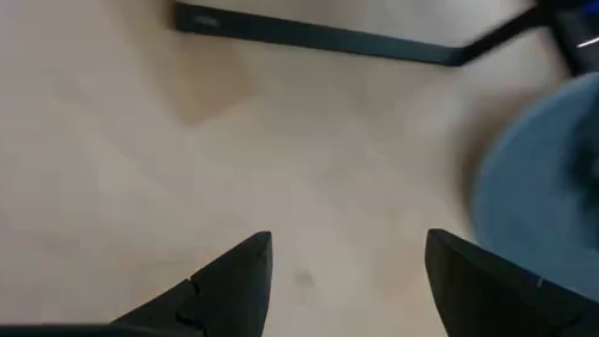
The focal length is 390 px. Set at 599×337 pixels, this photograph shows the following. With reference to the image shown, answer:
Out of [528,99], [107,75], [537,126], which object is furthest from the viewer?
[528,99]

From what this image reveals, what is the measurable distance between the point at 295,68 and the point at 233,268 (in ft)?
0.555

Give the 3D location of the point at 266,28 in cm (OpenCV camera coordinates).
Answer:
(-1.9, -8.0, 22.3)

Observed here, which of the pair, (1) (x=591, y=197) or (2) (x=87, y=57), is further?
(1) (x=591, y=197)

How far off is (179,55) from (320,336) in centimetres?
16.4

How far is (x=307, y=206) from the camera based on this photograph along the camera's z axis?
214 mm

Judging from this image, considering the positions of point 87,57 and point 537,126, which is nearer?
point 87,57

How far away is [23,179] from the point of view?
0.154 meters

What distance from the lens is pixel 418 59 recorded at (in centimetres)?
27.6

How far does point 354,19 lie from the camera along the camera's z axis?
258 mm

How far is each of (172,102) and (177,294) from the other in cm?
13.9

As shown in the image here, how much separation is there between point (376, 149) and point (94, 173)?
0.524 feet

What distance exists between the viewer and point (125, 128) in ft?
0.576

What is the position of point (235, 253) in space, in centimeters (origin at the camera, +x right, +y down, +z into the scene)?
(-1.4, 1.9, 8.6)

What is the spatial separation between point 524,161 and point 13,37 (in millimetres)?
314

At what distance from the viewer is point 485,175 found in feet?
0.859

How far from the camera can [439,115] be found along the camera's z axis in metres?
0.281

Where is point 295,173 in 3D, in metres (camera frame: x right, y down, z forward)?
(-0.002, 0.003, 0.214)

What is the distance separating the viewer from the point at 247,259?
82 mm

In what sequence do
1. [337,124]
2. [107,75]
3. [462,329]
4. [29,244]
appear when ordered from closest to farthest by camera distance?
[462,329], [29,244], [107,75], [337,124]

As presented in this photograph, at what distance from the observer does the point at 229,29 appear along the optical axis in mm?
211

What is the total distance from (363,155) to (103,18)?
0.513 feet
